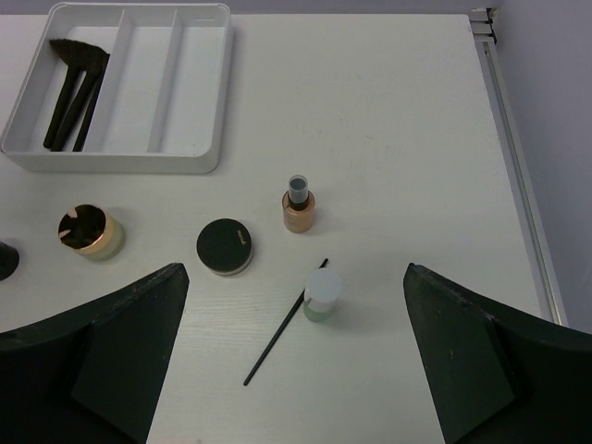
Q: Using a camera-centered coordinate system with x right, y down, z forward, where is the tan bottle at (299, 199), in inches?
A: [0.3, -0.9, 14.7]
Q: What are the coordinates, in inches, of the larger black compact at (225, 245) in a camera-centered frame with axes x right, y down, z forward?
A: [-3.0, 1.1, 16.2]
